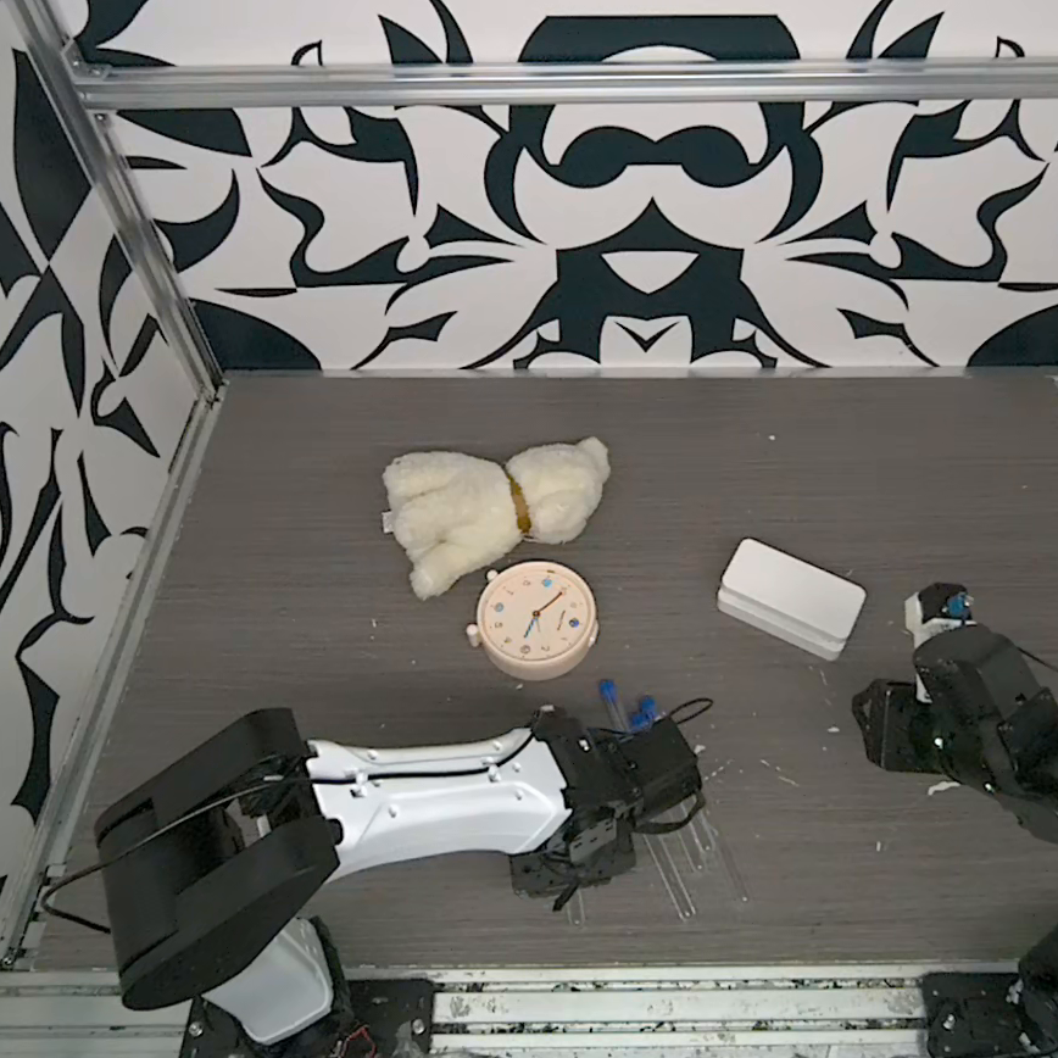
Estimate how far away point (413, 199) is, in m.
1.071
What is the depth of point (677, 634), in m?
0.986
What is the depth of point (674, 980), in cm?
78.9
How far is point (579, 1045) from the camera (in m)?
0.752
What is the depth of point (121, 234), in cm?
106.8
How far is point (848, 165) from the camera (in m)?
1.045
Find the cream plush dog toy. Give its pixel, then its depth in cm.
(451, 513), 96.5 cm
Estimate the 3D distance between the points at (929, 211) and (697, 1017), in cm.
88.1
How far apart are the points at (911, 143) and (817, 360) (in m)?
0.327
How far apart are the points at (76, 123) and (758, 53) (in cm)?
70.9
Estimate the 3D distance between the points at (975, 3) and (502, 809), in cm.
85.9
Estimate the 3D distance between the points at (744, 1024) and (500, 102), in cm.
90.8
